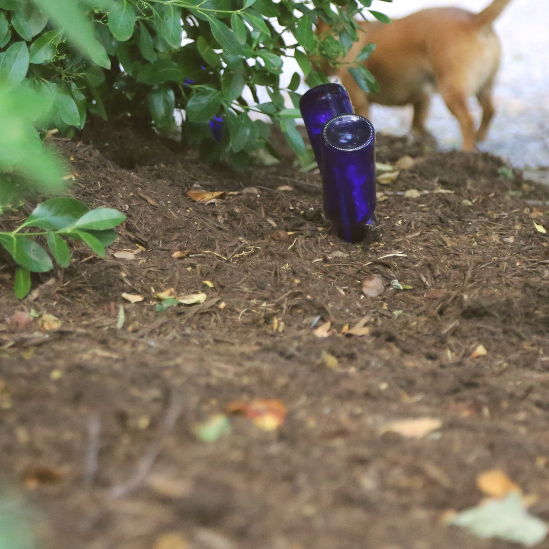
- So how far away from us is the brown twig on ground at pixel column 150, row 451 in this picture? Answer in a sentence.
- Along the camera's viewing axis, the brown twig on ground at pixel column 150, row 451 is 124.3 cm out.
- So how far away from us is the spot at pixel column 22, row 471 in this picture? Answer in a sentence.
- Along the camera's viewing axis, the spot at pixel column 22, row 471 is 120.7 cm out.
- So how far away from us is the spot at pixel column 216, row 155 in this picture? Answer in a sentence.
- Along the camera's viewing axis, the spot at pixel column 216, row 155 is 219.6 cm out.
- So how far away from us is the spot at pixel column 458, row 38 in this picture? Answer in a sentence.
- Along the camera's viewing axis, the spot at pixel column 458, row 38 is 299.5 cm out.
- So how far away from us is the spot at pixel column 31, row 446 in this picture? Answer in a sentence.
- Along the camera's viewing axis, the spot at pixel column 31, row 446 is 124.3 cm out.
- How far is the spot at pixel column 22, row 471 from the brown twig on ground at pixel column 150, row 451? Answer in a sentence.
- The direct distance between the spot at pixel column 22, row 471 and the brown twig on ground at pixel column 150, row 451 works out to 11.0 cm.
